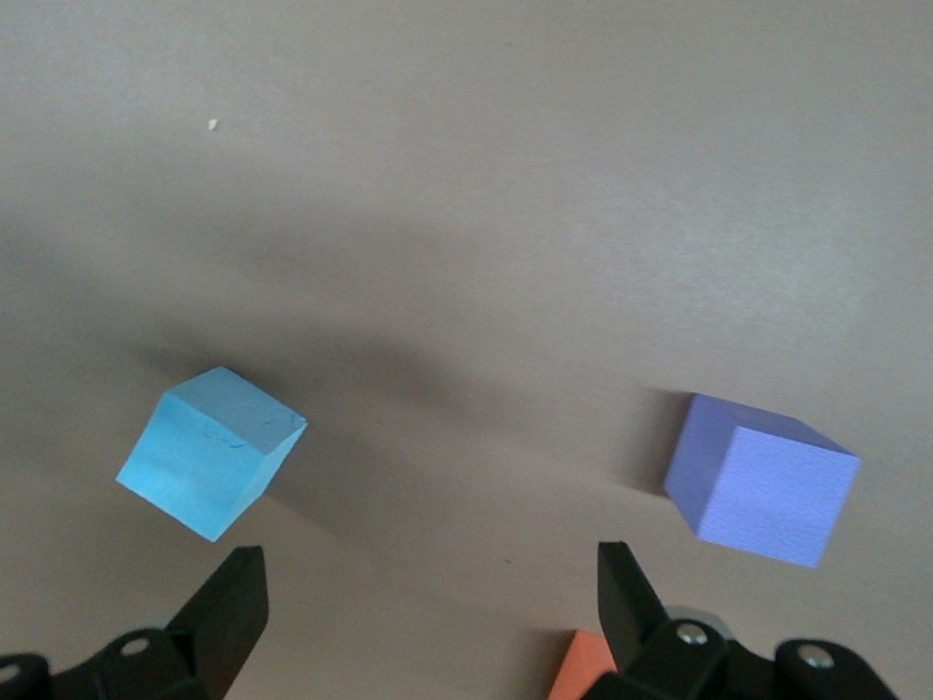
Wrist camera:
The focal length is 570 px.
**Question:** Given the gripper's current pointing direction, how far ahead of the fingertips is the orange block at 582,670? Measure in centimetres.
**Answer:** 14.6 cm

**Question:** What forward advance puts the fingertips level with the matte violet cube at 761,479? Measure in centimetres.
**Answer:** 9.7 cm

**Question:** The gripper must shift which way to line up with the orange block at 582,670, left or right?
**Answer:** right

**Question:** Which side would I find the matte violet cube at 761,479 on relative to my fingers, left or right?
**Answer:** right

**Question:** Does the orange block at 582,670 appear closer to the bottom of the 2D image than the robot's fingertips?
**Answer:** yes

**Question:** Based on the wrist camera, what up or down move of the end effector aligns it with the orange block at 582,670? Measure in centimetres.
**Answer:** down: 14.3 cm

